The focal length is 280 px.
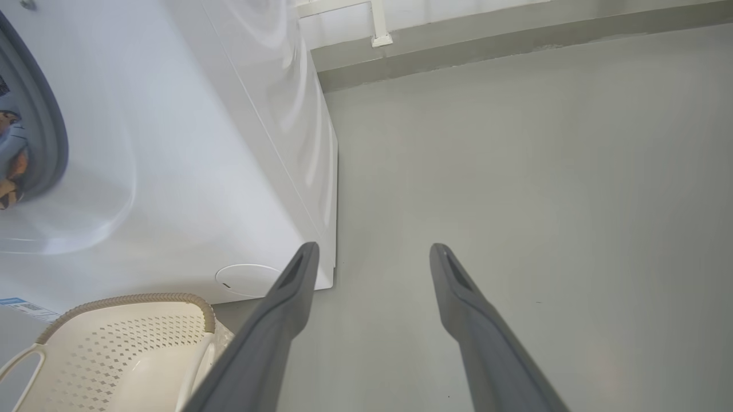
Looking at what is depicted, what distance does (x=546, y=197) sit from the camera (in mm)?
539

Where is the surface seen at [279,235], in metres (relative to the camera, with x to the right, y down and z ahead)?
(-0.107, 0.008, 0.355)

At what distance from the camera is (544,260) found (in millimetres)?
460

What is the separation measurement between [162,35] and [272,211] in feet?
0.588

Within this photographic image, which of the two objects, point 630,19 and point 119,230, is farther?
point 630,19

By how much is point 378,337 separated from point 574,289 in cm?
31.0

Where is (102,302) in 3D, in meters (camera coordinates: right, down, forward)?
(-0.373, 0.105, 0.388)

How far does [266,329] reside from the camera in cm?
7.1

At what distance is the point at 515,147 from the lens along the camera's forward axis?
2.111 ft

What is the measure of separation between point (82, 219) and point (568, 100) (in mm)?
1017

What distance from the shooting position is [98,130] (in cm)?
25.0

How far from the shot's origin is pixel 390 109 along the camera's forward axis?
85.3 cm

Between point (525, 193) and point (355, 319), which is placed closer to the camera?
point (355, 319)

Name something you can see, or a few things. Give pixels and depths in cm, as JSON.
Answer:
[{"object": "white strip", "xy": [378, 28], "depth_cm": 97.1}, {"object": "small round cover", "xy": [245, 280], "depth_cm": 43.2}, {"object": "machine", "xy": [172, 142], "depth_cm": 24.6}, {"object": "basket", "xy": [114, 348], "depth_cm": 45.3}]

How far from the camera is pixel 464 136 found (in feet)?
2.313

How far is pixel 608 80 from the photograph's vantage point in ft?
2.438

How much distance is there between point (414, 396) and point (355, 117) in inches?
29.70

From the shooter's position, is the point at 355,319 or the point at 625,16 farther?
the point at 625,16
